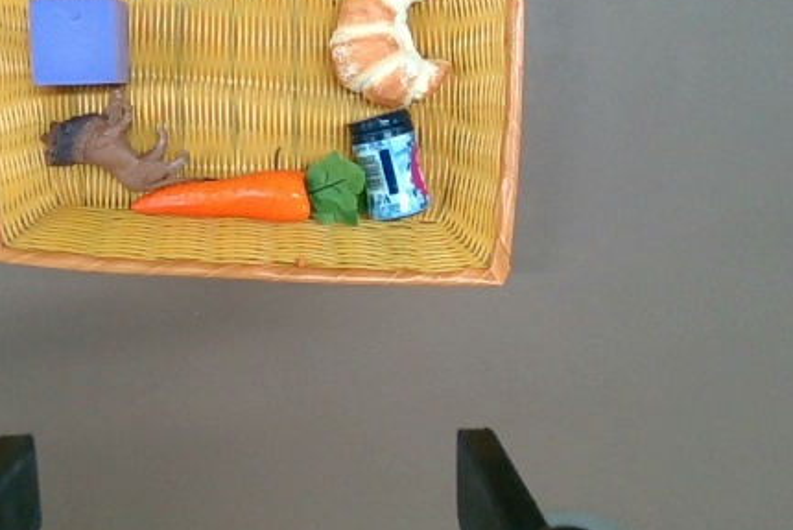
Operator: If I poke the orange carrot on its left side, will it slide toward the centre of the photo?
a. no
b. yes
Robot: b
Operator: Measuring sideways from the orange carrot, which edge of the frame, left or right, could a ruler reach in the shortest distance?
a. left
b. right
Robot: a
